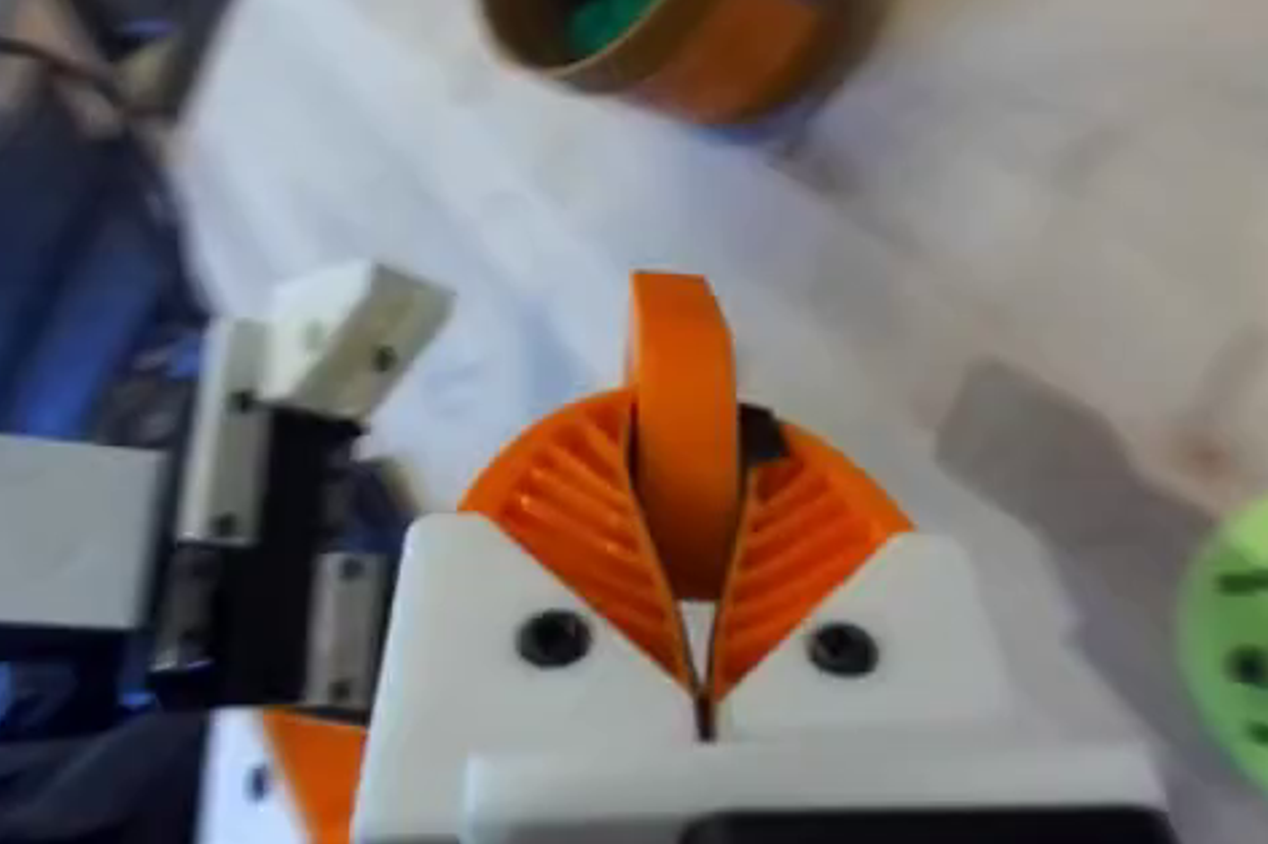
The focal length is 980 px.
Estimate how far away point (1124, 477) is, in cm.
30.5
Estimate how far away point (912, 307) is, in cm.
36.3
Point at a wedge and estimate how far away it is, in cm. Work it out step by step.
Position in the image: (678, 434)
Edge pixels: (635, 438), (740, 433)
Apparent size = √((740 - 635)² + (438 - 433)²) = 105 px
Actual size ≈ 1.9 cm
Depth = focal length × actual size / apparent size = 980 × 1.9 / 105 = 17.7 cm
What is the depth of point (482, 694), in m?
0.128
